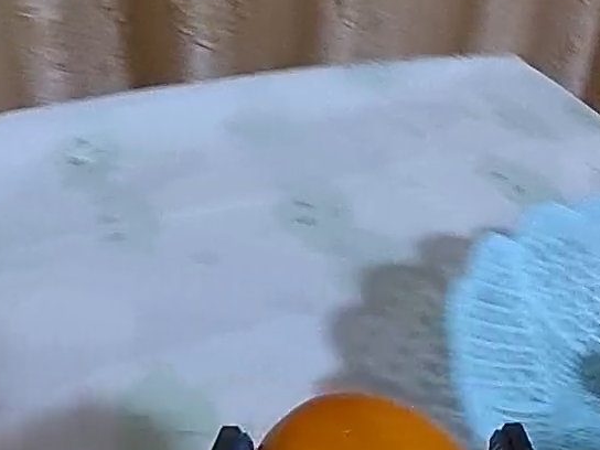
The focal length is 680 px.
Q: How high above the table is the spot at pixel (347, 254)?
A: About 0 millimetres.
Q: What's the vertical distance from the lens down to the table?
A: About 223 millimetres.
